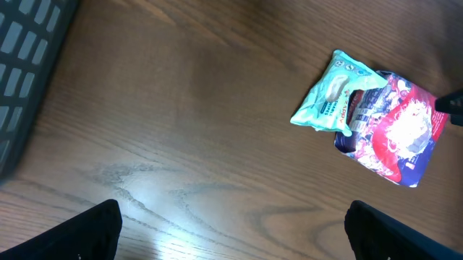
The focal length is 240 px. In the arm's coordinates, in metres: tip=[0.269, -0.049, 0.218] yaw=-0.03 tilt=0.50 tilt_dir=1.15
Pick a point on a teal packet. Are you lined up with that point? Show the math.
Teal packet: pixel (348, 76)
Going straight down, the gripper lands at: (197, 154)
Offset right in the picture ≈ 0.199 m
Offset up in the picture ≈ 0.110 m
Picture right, in the arm's axes = (cos(yaw), sin(yaw)) = (cos(-0.03), sin(-0.03)) = (1.000, -0.030)
Picture up, in the arm's axes = (-sin(yaw), cos(yaw)) = (0.030, 1.000)
Move = offset right · picture right + offset up · picture up = 0.199 · (1.000, -0.030) + 0.110 · (0.030, 1.000) = (0.202, 0.104) m
Target = tip + move = (0.269, -0.049) + (0.202, 0.104) = (0.471, 0.055) m
Length of the move = √(0.202² + 0.104²) = 0.227 m
Lined up (within 0.02 m)? 0.227 ≥ 0.02, so no
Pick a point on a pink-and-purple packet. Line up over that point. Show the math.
Pink-and-purple packet: pixel (396, 122)
Going straight down, the gripper lands at: (197, 154)
Offset right in the picture ≈ 0.257 m
Offset up in the picture ≈ 0.048 m
Picture right, in the arm's axes = (cos(yaw), sin(yaw)) = (cos(-0.03), sin(-0.03)) = (1.000, -0.030)
Picture up, in the arm's axes = (-sin(yaw), cos(yaw)) = (0.030, 1.000)
Move = offset right · picture right + offset up · picture up = 0.257 · (1.000, -0.030) + 0.048 · (0.030, 1.000) = (0.258, 0.040) m
Target = tip + move = (0.269, -0.049) + (0.258, 0.040) = (0.527, -0.009) m
Length of the move = √(0.258² + 0.040²) = 0.261 m
Already lined up (within 0.02 m)? 0.261 ≥ 0.02, so no
